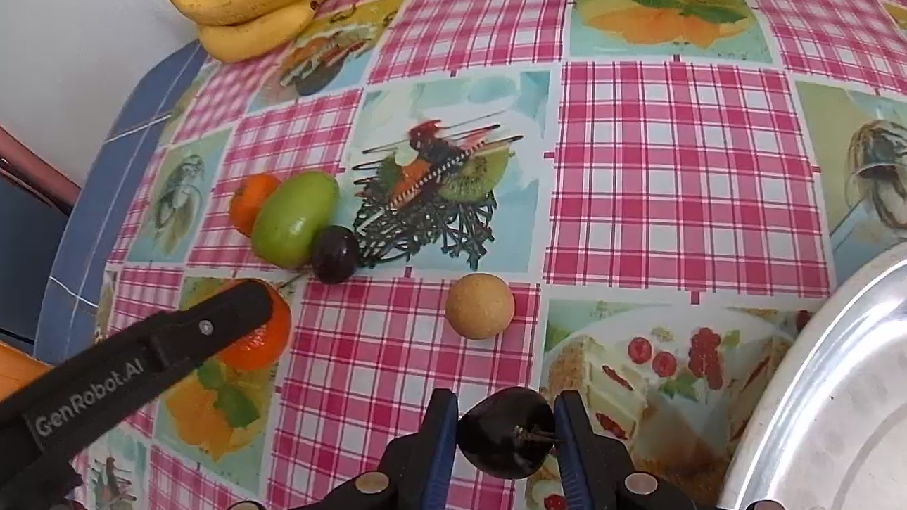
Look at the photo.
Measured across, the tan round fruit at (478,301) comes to 2.6 centimetres.
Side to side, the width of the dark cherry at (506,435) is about 2.7 centimetres.
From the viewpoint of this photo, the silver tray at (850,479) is 11.5 centimetres away.
